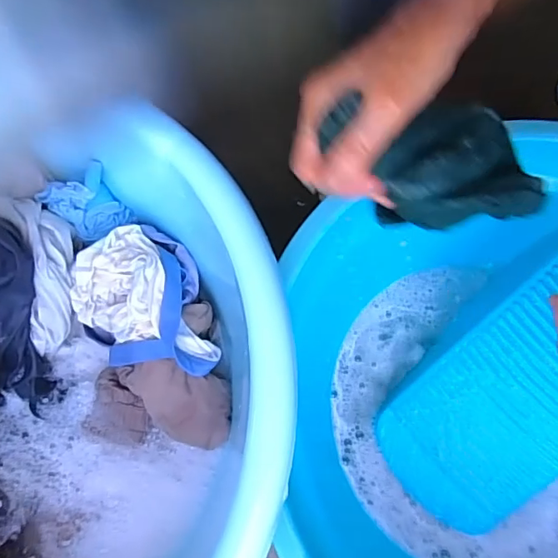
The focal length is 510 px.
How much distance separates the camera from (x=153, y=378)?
49.6cm

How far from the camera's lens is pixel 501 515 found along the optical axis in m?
0.497

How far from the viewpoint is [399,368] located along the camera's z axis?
0.568 metres

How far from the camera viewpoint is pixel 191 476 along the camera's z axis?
1.645 feet

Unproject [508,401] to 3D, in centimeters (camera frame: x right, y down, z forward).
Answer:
(22.6, 12.1, 50.0)

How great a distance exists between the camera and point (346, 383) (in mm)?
558

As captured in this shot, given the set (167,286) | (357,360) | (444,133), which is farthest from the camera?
(357,360)

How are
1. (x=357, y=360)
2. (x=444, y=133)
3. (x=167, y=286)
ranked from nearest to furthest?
(x=444, y=133) → (x=167, y=286) → (x=357, y=360)

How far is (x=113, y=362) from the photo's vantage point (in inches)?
19.97

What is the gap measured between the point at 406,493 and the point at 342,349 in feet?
0.530

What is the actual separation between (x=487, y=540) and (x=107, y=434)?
1.295ft

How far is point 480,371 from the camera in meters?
0.505

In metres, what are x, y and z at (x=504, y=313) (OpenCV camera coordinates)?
(0.220, 0.034, 0.496)

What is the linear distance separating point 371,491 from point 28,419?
36.2 cm

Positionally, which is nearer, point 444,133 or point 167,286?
point 444,133

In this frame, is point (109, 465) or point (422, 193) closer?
point (422, 193)

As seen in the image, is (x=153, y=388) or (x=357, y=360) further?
(x=357, y=360)

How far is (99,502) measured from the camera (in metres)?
0.495

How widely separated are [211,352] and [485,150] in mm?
293

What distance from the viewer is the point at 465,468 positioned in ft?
1.688

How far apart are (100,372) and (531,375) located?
1.431ft

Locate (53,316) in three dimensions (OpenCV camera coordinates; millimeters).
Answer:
(-219, 36, 492)

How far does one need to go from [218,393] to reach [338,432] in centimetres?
13.9
